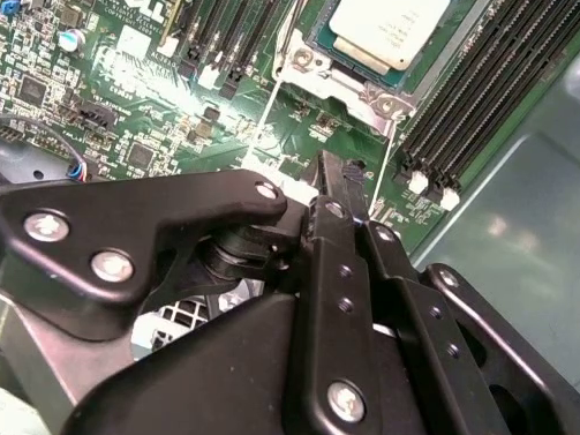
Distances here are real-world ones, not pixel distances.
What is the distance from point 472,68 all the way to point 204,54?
125mm

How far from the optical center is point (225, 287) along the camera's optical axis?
0.361 ft

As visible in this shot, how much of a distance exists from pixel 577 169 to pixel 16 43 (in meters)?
0.26

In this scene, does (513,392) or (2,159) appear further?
(2,159)

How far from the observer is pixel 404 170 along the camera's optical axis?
0.739 ft

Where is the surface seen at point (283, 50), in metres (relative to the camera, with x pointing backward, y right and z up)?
(-0.206, -0.003, 0.076)

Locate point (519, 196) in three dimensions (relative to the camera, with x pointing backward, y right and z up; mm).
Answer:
(-212, 108, 10)

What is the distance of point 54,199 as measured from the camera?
0.250ft

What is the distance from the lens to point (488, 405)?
7.7cm

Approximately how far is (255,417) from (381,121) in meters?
0.18

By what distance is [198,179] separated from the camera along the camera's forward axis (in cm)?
10.5

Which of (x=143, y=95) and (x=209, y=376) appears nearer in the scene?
(x=209, y=376)

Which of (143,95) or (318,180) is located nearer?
(318,180)

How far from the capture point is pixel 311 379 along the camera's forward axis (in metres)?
0.07

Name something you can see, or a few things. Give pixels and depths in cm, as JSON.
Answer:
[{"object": "cpu cover", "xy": [340, 75], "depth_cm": 21.1}]

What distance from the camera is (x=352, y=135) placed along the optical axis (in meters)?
0.23

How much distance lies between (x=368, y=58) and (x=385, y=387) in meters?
0.16

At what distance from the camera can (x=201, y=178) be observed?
0.11 meters
